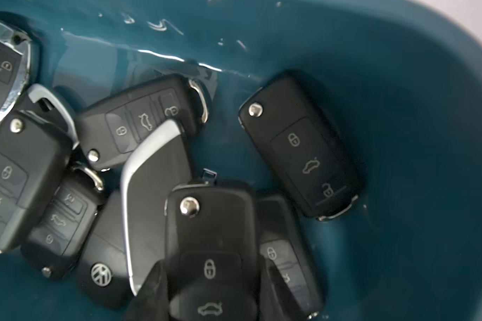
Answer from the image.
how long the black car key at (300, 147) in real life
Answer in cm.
6.7 cm.

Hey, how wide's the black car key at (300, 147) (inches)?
1.3 in.

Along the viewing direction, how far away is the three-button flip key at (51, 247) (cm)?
13.0 cm.

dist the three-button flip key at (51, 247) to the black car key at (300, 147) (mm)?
141 mm.

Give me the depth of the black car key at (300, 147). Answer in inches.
4.3 in.

